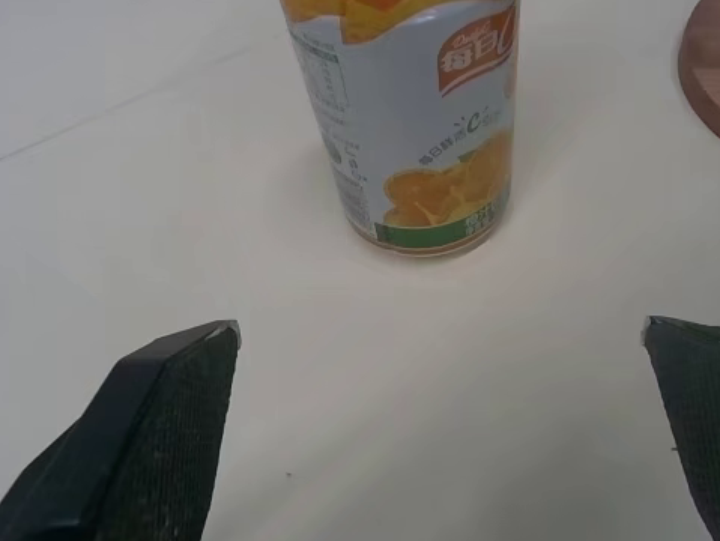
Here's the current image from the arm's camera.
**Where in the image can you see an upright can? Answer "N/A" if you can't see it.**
x=403, y=81

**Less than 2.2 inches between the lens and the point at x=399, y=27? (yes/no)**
no

